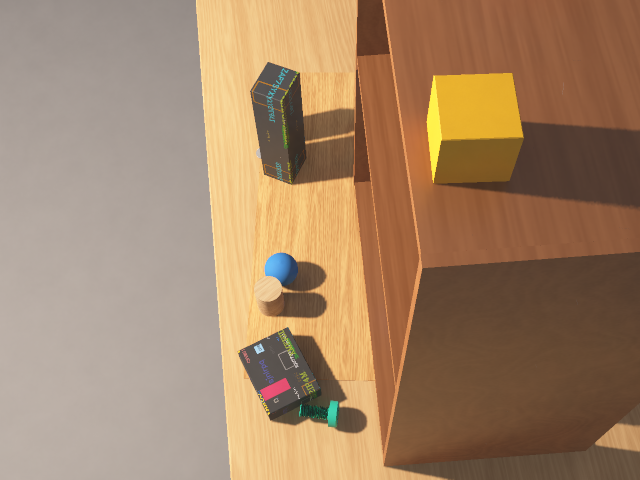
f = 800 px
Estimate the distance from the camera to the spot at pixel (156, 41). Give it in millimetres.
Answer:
approx. 2185 mm
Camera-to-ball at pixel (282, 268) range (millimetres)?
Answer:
approx. 998 mm
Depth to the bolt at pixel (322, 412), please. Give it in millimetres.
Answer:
approx. 932 mm
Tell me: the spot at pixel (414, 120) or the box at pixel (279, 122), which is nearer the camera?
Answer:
the spot at pixel (414, 120)
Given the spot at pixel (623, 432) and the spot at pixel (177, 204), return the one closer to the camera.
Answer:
the spot at pixel (623, 432)
